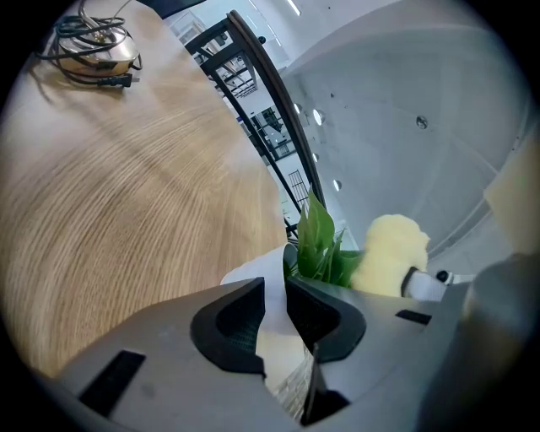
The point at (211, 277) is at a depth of 141 mm.
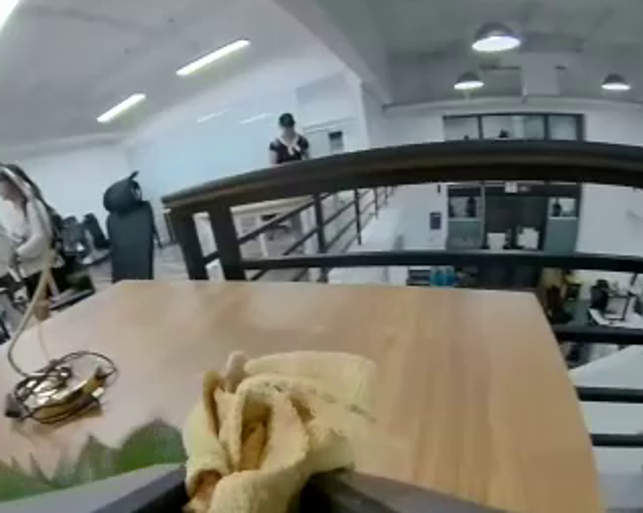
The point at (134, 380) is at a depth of 387 mm.
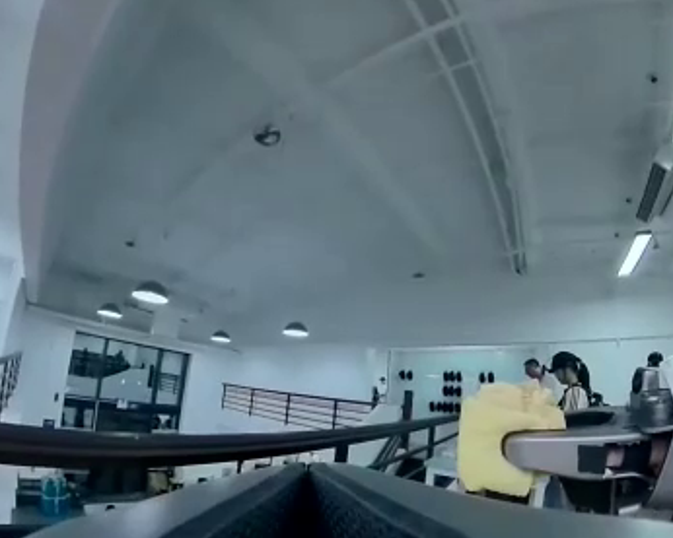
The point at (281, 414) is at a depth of 5727 mm.
